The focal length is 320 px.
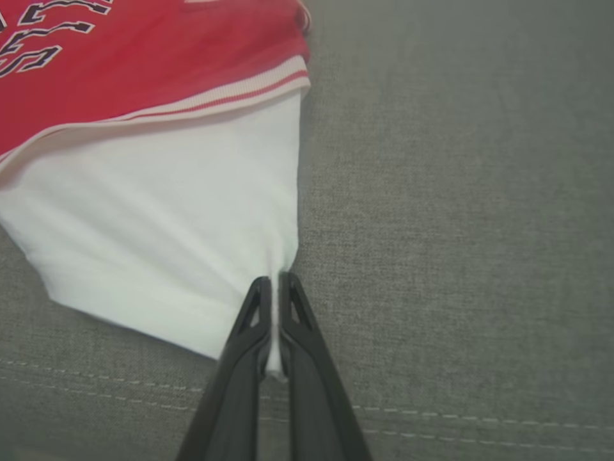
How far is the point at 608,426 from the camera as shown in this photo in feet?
0.30

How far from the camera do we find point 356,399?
0.10 m

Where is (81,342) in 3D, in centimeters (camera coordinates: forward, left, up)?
(10.2, 8.1, -4.0)

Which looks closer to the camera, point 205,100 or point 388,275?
point 388,275

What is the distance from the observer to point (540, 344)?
108 millimetres

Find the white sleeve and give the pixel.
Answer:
(169, 224)

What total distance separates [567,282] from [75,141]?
0.21 m

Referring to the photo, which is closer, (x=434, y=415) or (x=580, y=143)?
(x=434, y=415)

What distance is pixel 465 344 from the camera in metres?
0.11

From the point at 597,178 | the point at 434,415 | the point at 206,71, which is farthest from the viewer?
the point at 206,71

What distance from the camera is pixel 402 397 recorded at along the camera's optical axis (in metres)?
0.10

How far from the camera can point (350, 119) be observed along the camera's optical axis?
6.20 inches

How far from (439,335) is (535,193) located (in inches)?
2.90

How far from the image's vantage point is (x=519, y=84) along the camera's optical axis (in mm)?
171

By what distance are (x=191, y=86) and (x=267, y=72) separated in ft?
0.13

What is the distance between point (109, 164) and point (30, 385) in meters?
0.10

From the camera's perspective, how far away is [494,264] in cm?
12.2

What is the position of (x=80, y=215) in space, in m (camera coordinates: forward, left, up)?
(0.128, 0.099, 0.007)
